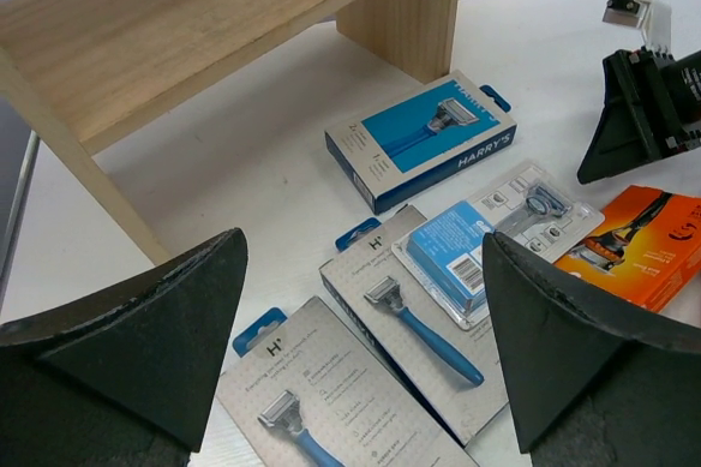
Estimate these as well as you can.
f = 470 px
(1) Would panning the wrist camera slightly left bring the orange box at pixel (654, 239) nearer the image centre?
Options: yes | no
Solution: no
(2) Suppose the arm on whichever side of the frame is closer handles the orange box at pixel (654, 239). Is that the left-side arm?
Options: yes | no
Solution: no
